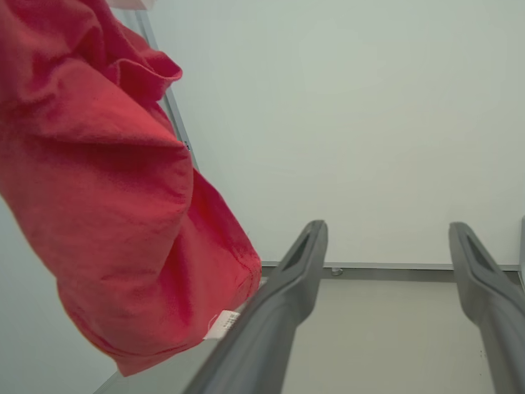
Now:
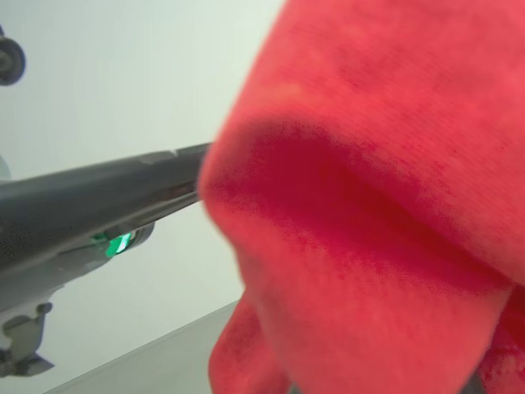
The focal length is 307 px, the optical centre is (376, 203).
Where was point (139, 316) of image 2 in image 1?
[58, 384]
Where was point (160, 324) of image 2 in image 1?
[87, 384]
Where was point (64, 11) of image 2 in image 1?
out of view
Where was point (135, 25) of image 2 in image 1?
out of view
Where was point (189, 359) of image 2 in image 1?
out of view
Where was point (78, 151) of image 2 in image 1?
out of view
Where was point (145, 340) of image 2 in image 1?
out of view
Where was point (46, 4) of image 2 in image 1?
out of view
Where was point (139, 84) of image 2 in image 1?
out of view
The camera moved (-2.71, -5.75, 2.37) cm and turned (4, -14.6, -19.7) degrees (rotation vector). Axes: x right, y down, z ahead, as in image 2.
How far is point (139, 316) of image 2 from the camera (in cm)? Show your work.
Same point in image 1: (58, 384)
Lens distortion: too large to triangulate
Depth ~ 67.0 cm
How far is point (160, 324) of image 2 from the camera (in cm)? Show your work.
Same point in image 1: (87, 384)
Lens distortion: too large to triangulate
Depth ~ 71.3 cm
